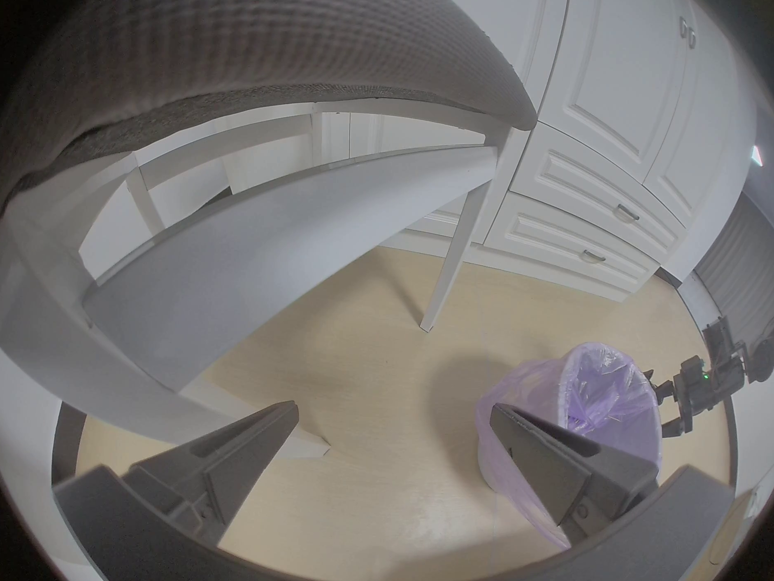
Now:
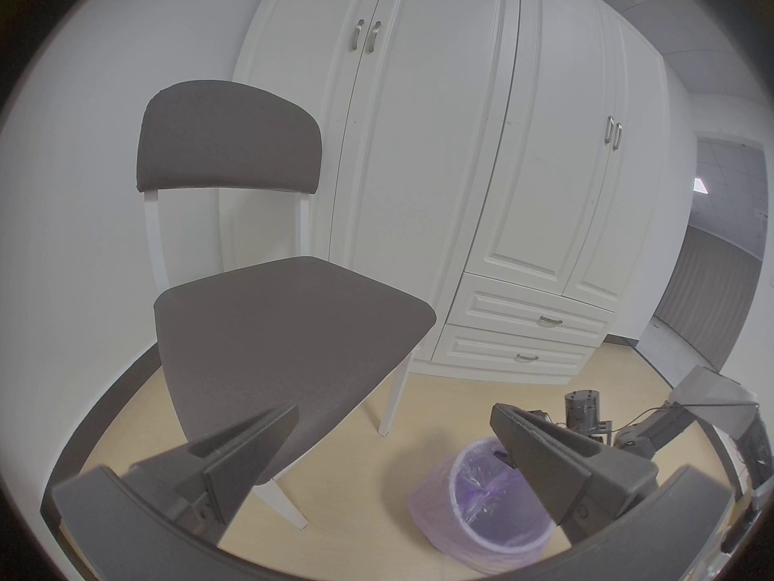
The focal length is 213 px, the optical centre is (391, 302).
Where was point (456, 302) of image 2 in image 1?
[525, 161]
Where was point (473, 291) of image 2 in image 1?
[546, 149]
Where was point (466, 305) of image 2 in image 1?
[536, 168]
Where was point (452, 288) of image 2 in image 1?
[520, 141]
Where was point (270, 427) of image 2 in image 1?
on the gripper
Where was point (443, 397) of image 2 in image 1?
[496, 290]
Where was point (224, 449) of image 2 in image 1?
on the gripper
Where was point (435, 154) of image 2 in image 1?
out of view
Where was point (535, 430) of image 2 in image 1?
on the gripper
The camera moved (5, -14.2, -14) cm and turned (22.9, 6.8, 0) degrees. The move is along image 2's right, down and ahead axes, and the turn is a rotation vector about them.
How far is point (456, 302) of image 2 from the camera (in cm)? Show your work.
Match in image 1: (525, 161)
Lens distortion: too large to triangulate
Depth ≈ 66.0 cm
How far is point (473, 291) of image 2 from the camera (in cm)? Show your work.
Match in image 1: (546, 149)
Lens distortion: too large to triangulate
Depth ≈ 64.0 cm
